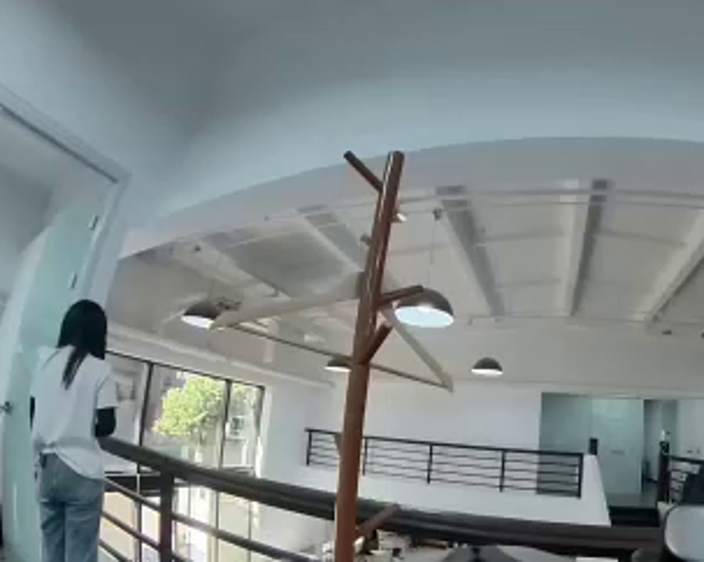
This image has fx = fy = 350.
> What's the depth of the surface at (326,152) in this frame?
1.553 meters
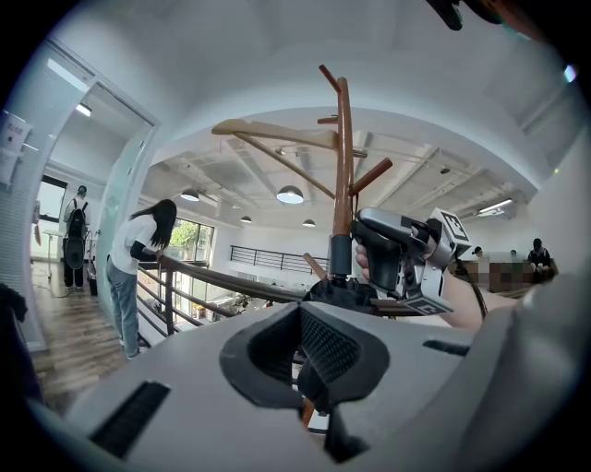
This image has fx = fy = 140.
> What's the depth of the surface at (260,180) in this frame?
4.139 meters
